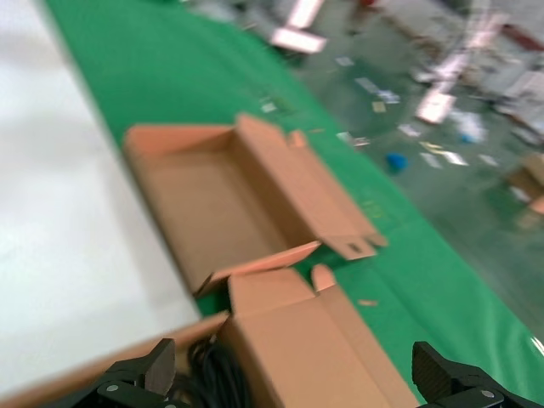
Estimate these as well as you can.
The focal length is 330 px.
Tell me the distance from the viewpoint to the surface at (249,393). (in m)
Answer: It's roughly 0.303 m from the lens.
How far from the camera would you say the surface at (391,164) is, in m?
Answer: Looks like 2.623 m.
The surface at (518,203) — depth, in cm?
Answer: Maybe 351.8 cm.
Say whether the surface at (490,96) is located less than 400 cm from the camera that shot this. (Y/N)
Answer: N
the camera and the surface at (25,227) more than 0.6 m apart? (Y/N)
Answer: N
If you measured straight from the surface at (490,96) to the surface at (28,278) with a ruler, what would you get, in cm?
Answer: Roughly 775.3 cm in a straight line.
